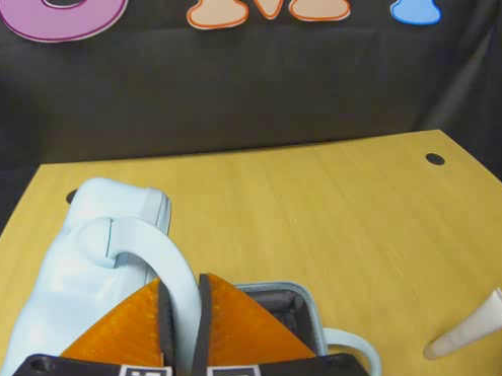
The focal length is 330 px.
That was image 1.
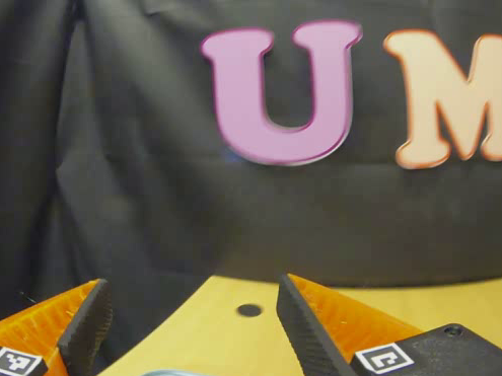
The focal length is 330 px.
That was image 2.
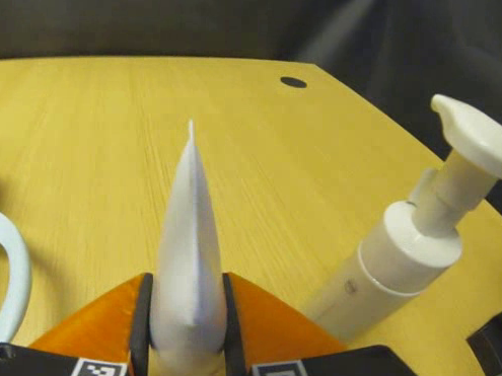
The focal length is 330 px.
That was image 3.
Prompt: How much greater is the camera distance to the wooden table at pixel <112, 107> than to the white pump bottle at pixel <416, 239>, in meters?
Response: 0.284

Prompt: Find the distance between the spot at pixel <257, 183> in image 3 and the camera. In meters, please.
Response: 0.355

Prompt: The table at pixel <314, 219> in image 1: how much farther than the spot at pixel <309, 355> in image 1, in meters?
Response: 0.502

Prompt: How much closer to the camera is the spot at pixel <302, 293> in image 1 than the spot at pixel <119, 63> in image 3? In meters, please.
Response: 0.184

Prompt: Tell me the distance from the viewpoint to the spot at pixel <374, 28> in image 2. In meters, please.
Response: 0.581

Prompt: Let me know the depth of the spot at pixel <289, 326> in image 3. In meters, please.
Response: 0.105

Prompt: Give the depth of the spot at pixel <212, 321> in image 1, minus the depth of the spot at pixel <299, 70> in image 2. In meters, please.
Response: -0.527

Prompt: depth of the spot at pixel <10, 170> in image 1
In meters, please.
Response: 0.652

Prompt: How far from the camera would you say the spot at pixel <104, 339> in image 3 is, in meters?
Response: 0.084

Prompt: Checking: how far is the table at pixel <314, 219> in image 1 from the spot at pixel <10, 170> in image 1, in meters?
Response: 0.724

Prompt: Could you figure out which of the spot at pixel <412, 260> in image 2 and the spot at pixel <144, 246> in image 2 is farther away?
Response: spot at pixel <144, 246> in image 2

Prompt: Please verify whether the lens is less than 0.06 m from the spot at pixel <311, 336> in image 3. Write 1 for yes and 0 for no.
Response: 0

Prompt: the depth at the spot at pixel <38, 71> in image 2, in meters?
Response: 0.645

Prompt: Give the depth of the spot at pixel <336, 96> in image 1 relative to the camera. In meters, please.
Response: 0.720

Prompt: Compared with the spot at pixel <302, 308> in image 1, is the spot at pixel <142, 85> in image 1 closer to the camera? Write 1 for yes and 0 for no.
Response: 0

